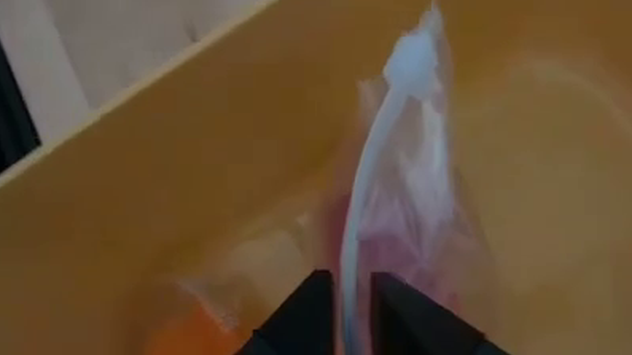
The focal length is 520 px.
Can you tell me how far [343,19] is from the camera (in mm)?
142

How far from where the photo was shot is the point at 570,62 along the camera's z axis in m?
0.225

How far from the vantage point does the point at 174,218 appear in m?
0.190

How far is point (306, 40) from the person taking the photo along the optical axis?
142mm

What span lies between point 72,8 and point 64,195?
0.175m

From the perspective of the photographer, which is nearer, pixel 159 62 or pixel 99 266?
pixel 99 266

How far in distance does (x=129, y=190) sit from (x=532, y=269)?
0.532ft

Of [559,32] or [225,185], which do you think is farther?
[559,32]

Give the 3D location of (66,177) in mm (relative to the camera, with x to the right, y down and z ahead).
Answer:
(-67, 0, 138)

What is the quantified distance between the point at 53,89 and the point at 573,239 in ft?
0.859

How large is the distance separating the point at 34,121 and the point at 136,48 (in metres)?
0.066

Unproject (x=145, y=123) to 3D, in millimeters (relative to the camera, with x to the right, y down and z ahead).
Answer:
(-45, -14, 137)

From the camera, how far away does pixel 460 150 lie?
0.228 m

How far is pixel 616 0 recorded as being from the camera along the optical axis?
194 millimetres

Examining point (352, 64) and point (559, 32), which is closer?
point (352, 64)

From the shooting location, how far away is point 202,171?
0.172 m

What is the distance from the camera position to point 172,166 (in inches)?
6.31
